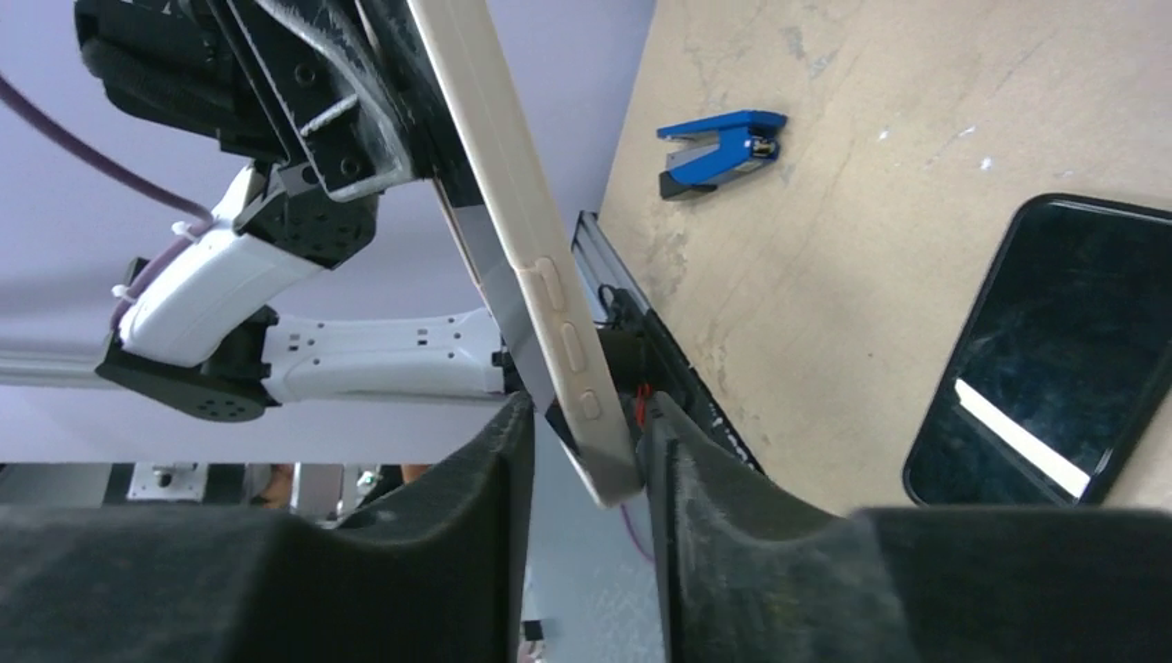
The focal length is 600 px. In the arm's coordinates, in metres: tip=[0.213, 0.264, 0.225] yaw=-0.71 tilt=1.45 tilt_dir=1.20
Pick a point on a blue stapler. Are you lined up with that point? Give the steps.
Blue stapler: pixel (730, 138)
Where the gripper would land if it went straight down: (1114, 440)
Gap right in the picture ≈ -0.179 m
Gap up in the picture ≈ 0.245 m
Picture right, in the arm's axes = (cos(yaw), sin(yaw)) = (cos(-0.71), sin(-0.71)) = (0.758, -0.652)
Picture up, in the arm's axes = (-sin(yaw), cos(yaw)) = (0.652, 0.758)
Move = gap right × picture right + gap up × picture up = -0.179 × (0.758, -0.652) + 0.245 × (0.652, 0.758) = (0.024, 0.302) m
Goal = tip + move = (0.213, 0.264) + (0.024, 0.302) = (0.237, 0.566) m
Length of the move = √(0.024² + 0.302²) = 0.303 m
Lined up (within 0.02 m)? 0.303 ≥ 0.02, so no
